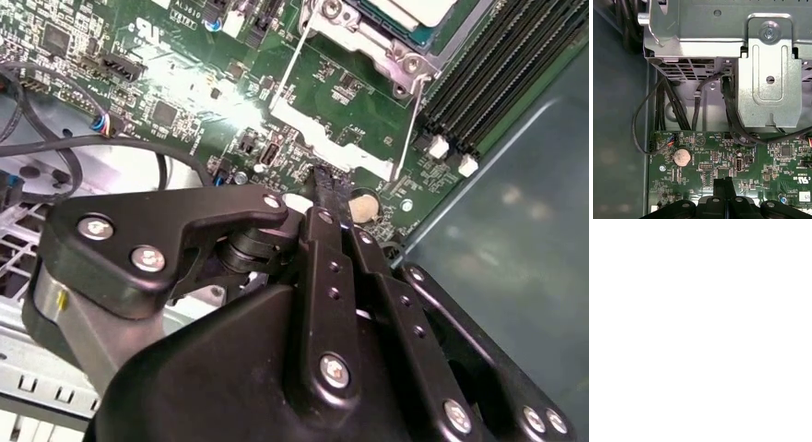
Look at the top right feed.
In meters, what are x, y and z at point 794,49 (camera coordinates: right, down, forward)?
(0.073, -0.048, 0.139)

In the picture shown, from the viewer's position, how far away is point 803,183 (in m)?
0.205

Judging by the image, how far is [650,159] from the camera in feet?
0.717

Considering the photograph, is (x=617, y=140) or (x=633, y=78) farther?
(x=633, y=78)

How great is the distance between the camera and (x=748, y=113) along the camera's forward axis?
133 millimetres

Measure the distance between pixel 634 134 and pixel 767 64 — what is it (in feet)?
0.448

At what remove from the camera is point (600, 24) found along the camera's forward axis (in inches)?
4.98

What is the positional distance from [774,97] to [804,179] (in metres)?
0.135

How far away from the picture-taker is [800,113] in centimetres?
13.1

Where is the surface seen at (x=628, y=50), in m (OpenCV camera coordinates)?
(-0.065, -0.052, 0.165)

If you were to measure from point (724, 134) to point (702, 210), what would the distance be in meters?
0.122

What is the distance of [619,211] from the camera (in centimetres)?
15.3

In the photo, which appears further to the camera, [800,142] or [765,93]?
[800,142]

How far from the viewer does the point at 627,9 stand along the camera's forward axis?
124 millimetres

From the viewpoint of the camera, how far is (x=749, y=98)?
13.4cm

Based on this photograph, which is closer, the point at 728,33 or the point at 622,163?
the point at 728,33

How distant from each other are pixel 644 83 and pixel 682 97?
0.050 metres

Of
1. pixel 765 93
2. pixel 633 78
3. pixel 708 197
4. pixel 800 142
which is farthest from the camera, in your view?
pixel 800 142

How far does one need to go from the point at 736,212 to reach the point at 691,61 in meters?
0.115

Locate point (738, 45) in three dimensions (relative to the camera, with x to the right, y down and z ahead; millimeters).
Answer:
(28, -49, 138)

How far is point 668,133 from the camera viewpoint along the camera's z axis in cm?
21.8

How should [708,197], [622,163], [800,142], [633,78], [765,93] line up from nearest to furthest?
[708,197], [765,93], [622,163], [633,78], [800,142]

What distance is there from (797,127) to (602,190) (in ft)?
0.704
